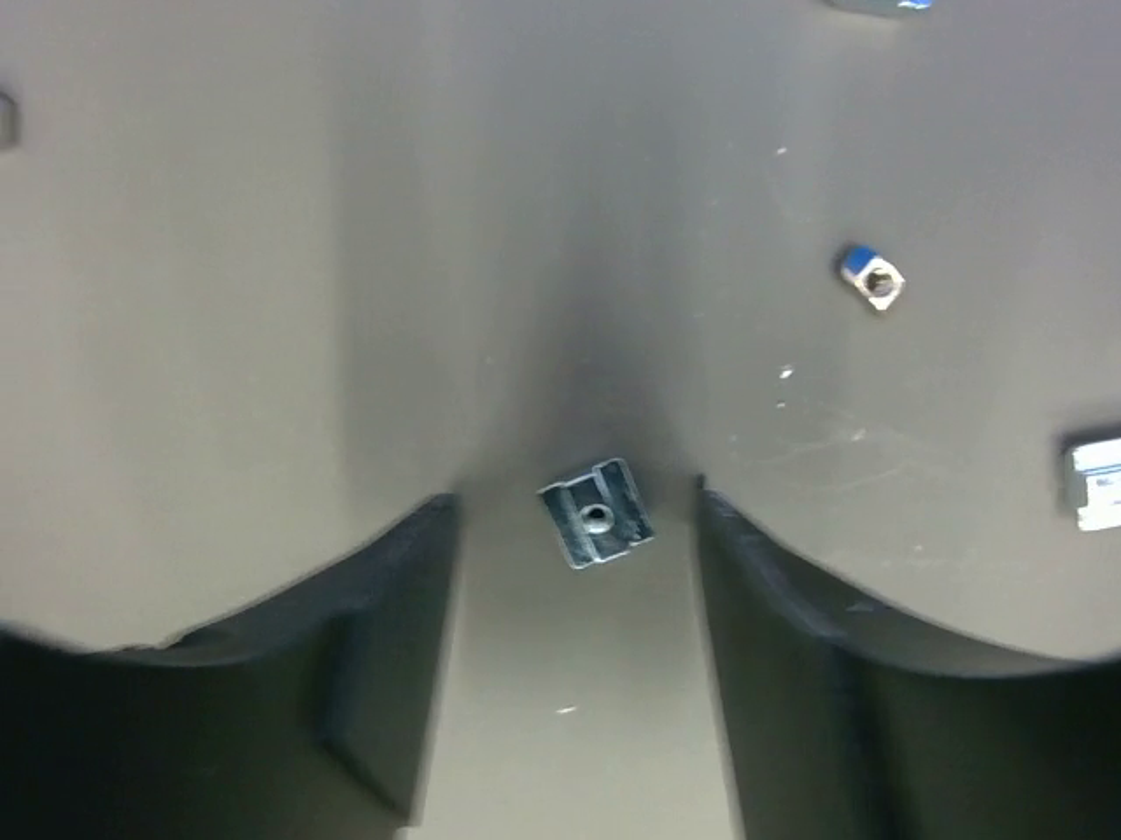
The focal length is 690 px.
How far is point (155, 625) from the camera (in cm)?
15.8
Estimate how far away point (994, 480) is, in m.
0.149
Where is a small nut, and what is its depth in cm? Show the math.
Location: (878, 280)
Edge pixels: (847, 252), (895, 298)
Size in pixels = √((895 − 847)² + (298 − 252)²) = 66 px
Physical size ≈ 1.4 cm
Distance from the camera = focal length × physical size / size in pixels = 690 × 1.4 / 66 = 14.6 cm
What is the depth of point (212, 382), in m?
0.147
